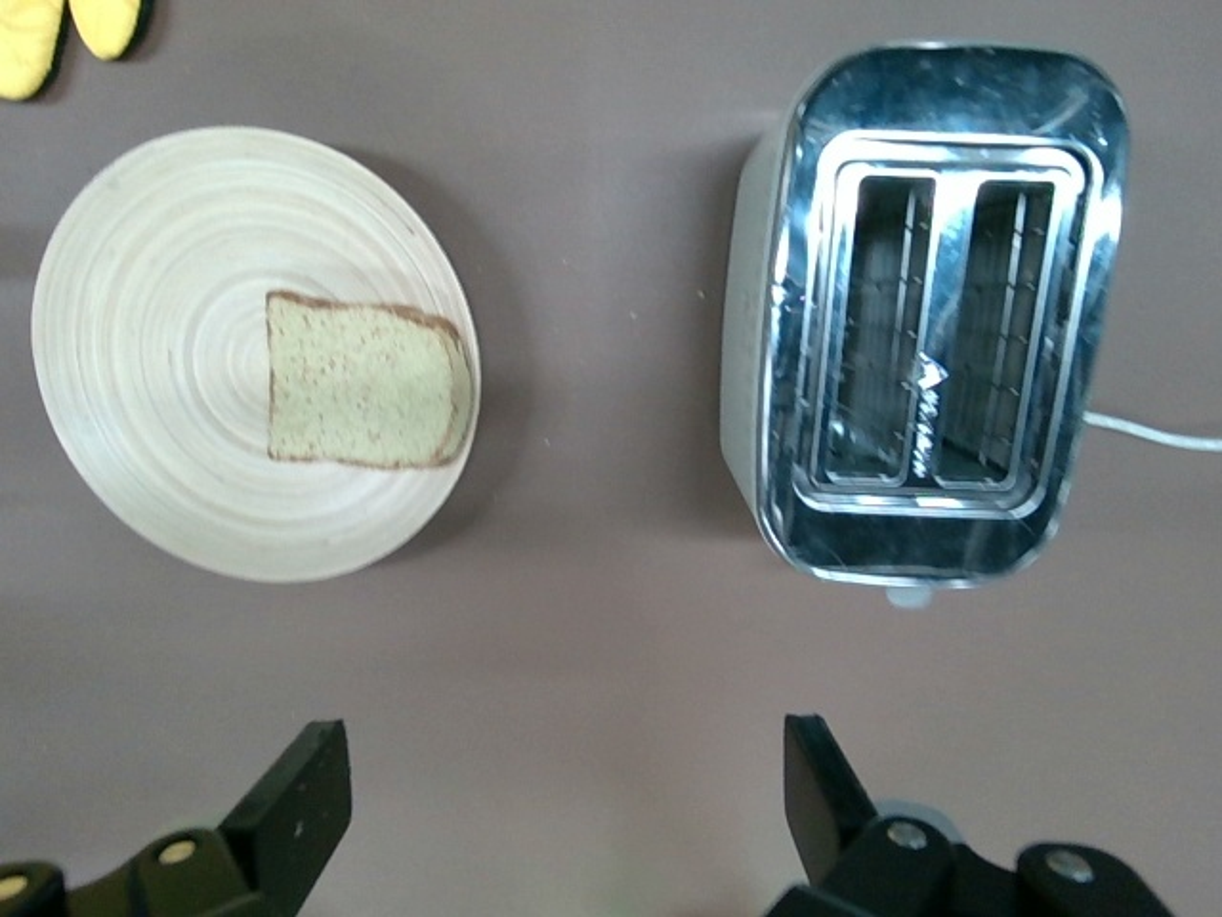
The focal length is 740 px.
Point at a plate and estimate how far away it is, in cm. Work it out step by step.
Pixel: (163, 262)
Opposite edges: (255, 128), (255, 579)
Span in the image = 579 - 128 = 451 px
True span ≈ 30.3 cm
Distance = focal length * true span / span in the image = 740 * 30.3 / 451 = 49.7 cm
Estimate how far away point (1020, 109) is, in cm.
31.1
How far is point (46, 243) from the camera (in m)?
0.519
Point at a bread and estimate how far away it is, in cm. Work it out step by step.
Pixel: (371, 381)
Opposite edges: (360, 465), (373, 305)
Span in the image = sqrt((373 - 360)^2 + (465 - 305)^2) = 161 px
True span ≈ 10.8 cm
Distance = focal length * true span / span in the image = 740 * 10.8 / 161 = 49.6 cm
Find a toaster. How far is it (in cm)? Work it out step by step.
Pixel: (927, 211)
Opposite edges: (886, 585), (946, 44)
Span in the image = sqrt((946 - 886)^2 + (585 - 44)^2) = 544 px
True span ≈ 24.3 cm
Distance = focal length * true span / span in the image = 740 * 24.3 / 544 = 33.1 cm
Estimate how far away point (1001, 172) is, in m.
0.318
